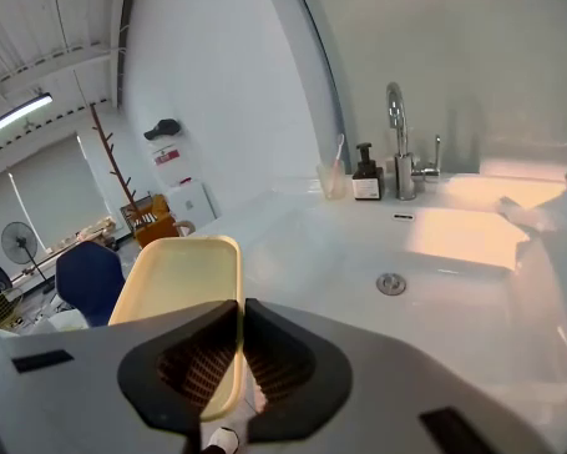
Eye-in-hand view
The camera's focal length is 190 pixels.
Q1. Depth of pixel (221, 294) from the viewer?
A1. 12.2 cm

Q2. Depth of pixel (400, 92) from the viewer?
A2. 26.4 cm

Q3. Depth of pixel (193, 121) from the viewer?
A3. 101.2 cm

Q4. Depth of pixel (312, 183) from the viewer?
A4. 65.7 cm

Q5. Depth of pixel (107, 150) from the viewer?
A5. 98.0 cm

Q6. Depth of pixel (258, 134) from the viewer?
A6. 72.4 cm

